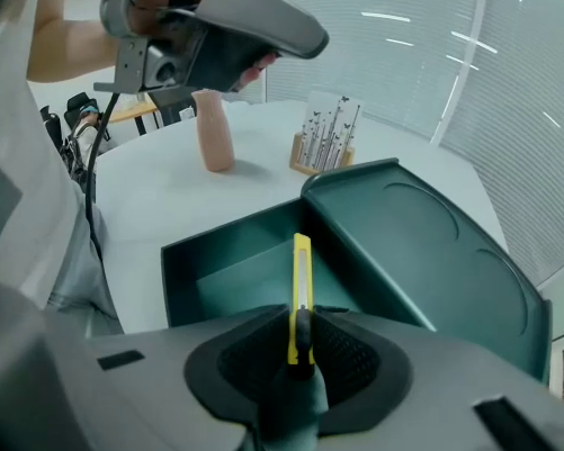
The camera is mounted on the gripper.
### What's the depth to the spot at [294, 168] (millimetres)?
about 304 mm

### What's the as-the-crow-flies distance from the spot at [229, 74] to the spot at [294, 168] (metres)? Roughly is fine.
about 0.21 m

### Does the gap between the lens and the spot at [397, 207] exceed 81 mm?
yes

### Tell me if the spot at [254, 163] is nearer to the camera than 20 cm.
no

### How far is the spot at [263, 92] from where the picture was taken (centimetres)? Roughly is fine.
about 103 cm

